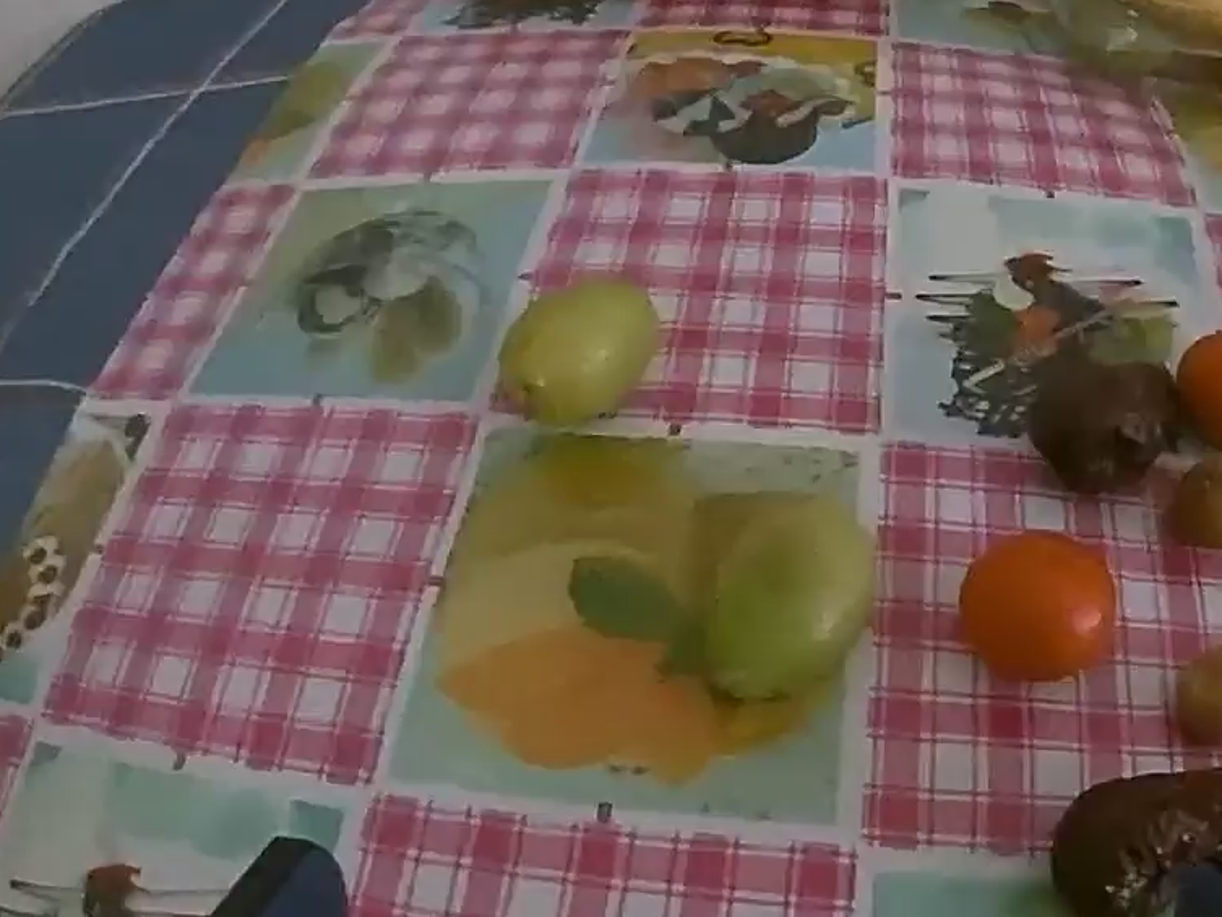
Determine the physical width of the green fruit near (576, 354). Report lengths in centimetres. Tell me briefly. Approximately 5.1 centimetres.
How broad is the orange fruit near (1037, 594), in centimetres? Tell me briefly. Just about 3.8 centimetres.
What is the depth value of the green fruit near (576, 354), in centimetres? Answer in a sentence. That's 27.5 centimetres.
